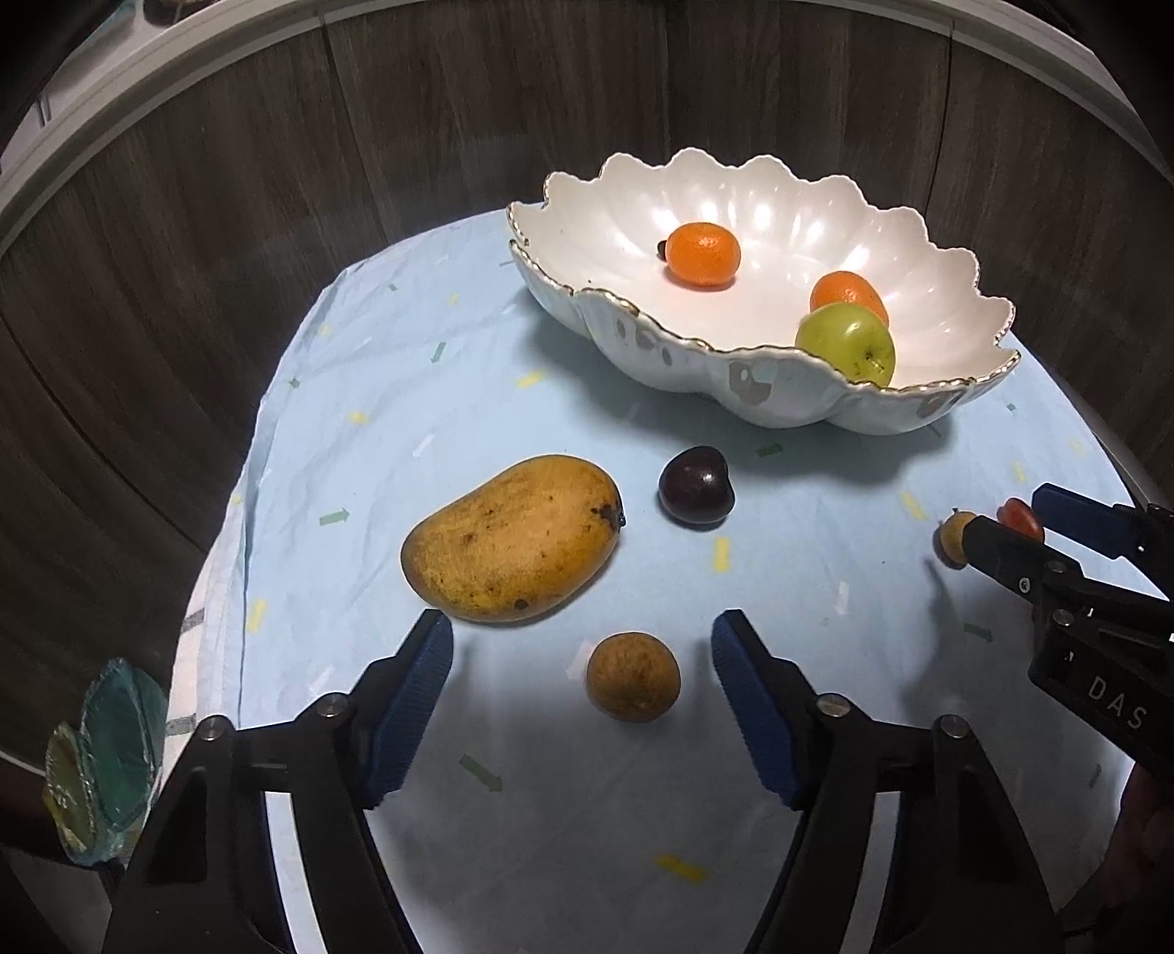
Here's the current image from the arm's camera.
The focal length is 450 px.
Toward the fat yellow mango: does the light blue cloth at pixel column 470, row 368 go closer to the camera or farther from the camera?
closer
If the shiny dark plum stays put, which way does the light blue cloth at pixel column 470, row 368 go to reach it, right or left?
right
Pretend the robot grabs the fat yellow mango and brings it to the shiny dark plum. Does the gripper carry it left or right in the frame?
right
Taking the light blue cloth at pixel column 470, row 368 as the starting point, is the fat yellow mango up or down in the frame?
down
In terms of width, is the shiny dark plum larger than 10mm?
Yes
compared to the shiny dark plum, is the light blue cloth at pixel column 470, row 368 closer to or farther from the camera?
farther
